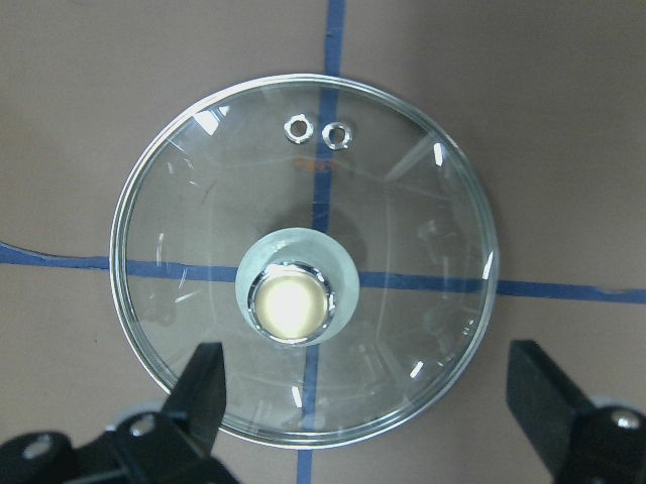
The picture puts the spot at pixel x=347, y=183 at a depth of 11.1 inches.
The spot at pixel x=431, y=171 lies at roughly 11.0 inches from the camera.
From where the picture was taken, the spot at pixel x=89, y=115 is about 10.9 inches away.
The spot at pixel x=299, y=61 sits 10.5 inches from the camera.
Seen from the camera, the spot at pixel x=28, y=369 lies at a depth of 12.4 inches.
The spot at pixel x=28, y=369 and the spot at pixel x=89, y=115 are 6.9 inches apart.
